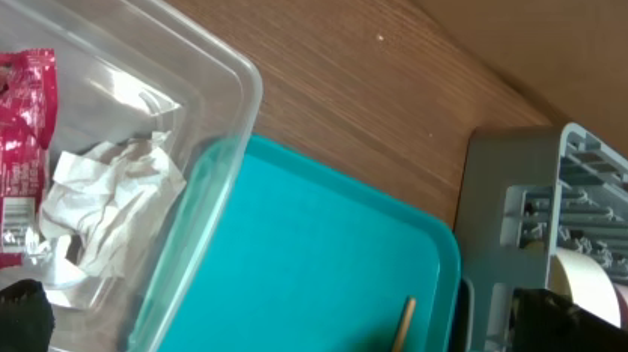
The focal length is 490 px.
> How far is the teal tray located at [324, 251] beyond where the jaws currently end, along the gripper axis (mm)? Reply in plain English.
Projected onto the approach axis, the distance from the fingertips to the teal tray located at [324, 251] comes to 267 mm.
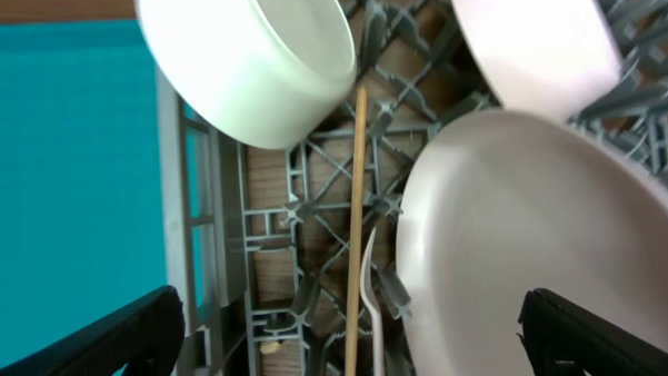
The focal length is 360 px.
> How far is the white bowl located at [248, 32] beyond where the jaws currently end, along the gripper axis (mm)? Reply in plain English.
Projected onto the approach axis, the distance from the fingertips to the white bowl located at [248, 32] comes to 85 mm.
